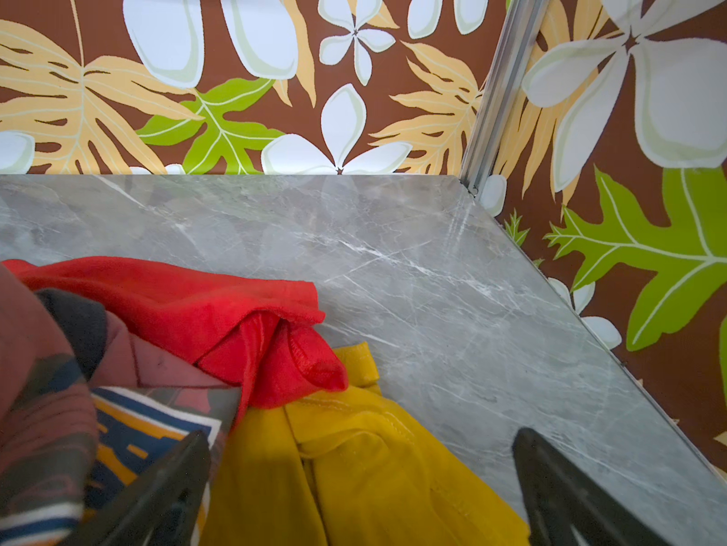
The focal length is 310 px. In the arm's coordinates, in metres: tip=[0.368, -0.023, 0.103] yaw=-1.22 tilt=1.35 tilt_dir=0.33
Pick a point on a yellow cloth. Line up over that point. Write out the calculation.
Yellow cloth: at (334, 471)
Where the gripper would land: (345, 513)
Error right in the picture ≈ -0.005 m
Error up in the picture ≈ 0.015 m
Picture right, in the arm's axes = (cos(yaw), sin(yaw)) = (cos(-1.22), sin(-1.22)) = (0.344, -0.939)
Picture up, in the arm's axes = (-sin(yaw), cos(yaw)) = (0.939, 0.344)
Move = error right * picture right + error up * picture up = -0.005 * (0.344, -0.939) + 0.015 * (0.939, 0.344) = (0.012, 0.010) m
New position = tip + move = (0.368, -0.023) + (0.012, 0.010) = (0.380, -0.013) m
Length of the move = sqrt(0.012^2 + 0.010^2) = 0.016 m
Lined up before moving (within 0.02 m)? 0.016 < 0.02, so yes
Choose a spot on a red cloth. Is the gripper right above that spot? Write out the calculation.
Red cloth: at (228, 323)
Where the gripper would land: (345, 513)
Error right in the picture ≈ -0.057 m
Error up in the picture ≈ 0.053 m
Picture right, in the arm's axes = (cos(yaw), sin(yaw)) = (cos(-1.22), sin(-1.22)) = (0.344, -0.939)
Picture up, in the arm's axes = (-sin(yaw), cos(yaw)) = (0.939, 0.344)
Move = error right * picture right + error up * picture up = -0.057 * (0.344, -0.939) + 0.053 * (0.939, 0.344) = (0.030, 0.072) m
New position = tip + move = (0.368, -0.023) + (0.030, 0.072) = (0.398, 0.049) m
Length of the move = sqrt(0.030^2 + 0.072^2) = 0.078 m
Lined up (within 0.02 m)? 0.078 >= 0.02, so no
